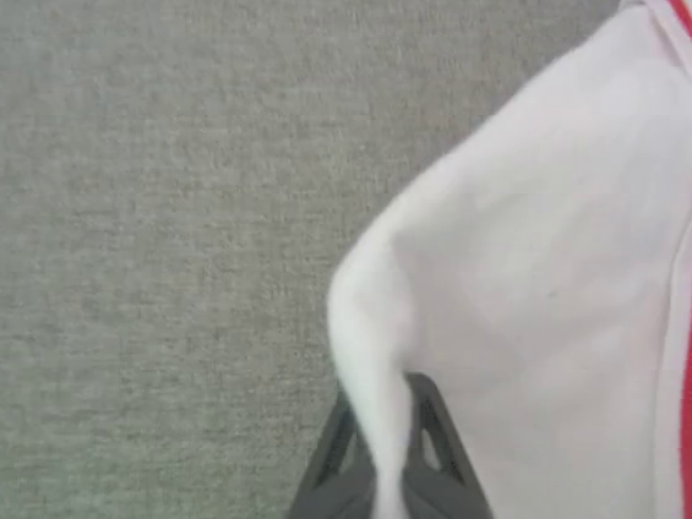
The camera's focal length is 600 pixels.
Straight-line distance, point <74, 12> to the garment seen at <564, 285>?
5.0 inches.

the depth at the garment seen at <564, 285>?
4.4 inches.

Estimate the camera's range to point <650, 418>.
4.1 inches.

